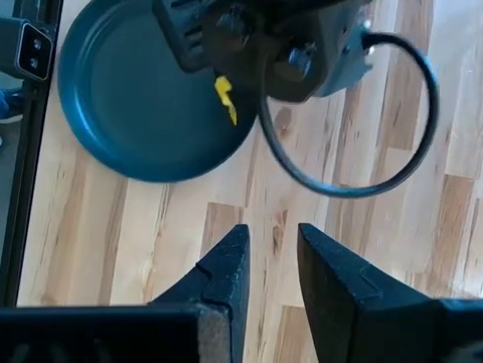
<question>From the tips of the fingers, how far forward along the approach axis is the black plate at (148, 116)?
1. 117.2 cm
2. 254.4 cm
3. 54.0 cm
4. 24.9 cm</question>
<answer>4</answer>
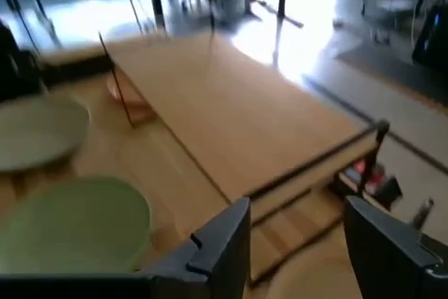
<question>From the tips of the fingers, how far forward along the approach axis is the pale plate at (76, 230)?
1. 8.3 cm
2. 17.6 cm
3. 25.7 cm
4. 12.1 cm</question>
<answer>3</answer>
